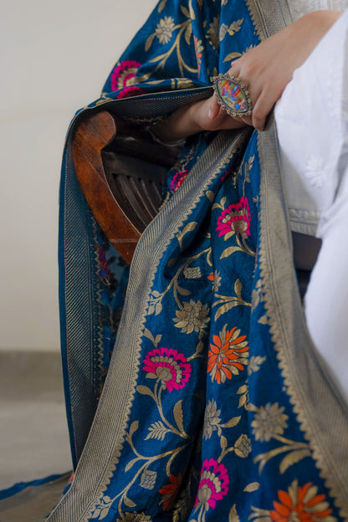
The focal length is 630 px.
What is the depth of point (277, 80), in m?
0.55
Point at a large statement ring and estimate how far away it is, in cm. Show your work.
Pixel: (232, 95)
Edges: (217, 75), (248, 115)
Apparent size = √((248 - 217)² + (115 - 75)²) = 51 px
True size ≈ 4.7 cm
Distance = focal length × true size / apparent size = 630 × 4.7 / 51 = 58.1 cm
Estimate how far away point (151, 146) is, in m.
0.72
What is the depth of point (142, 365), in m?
0.56
